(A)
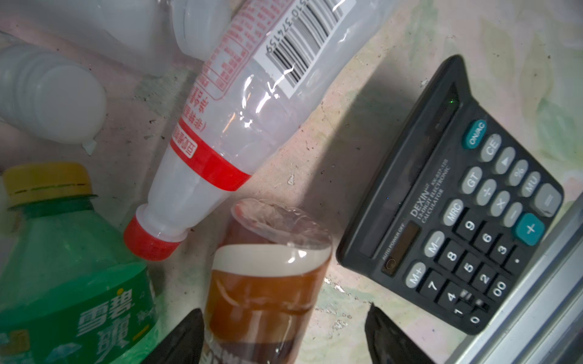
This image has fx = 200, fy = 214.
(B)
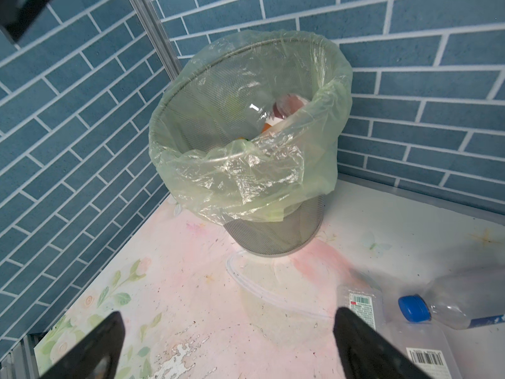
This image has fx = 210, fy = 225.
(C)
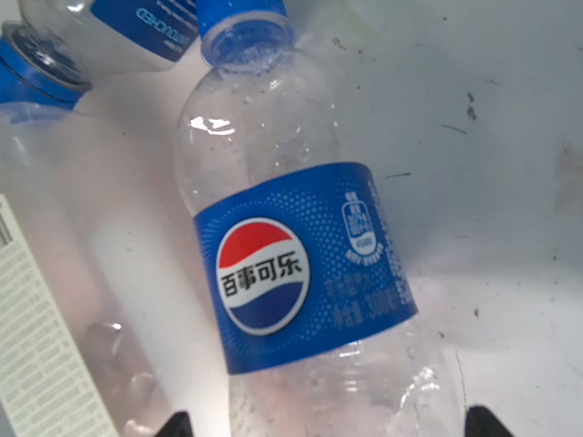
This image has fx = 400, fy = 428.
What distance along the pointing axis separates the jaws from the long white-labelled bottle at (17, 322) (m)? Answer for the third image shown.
About 0.027 meters
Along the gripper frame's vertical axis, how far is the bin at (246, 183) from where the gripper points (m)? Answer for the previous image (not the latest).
Up by 0.010 meters
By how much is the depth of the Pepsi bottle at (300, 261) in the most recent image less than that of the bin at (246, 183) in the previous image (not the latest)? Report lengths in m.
0.099 meters
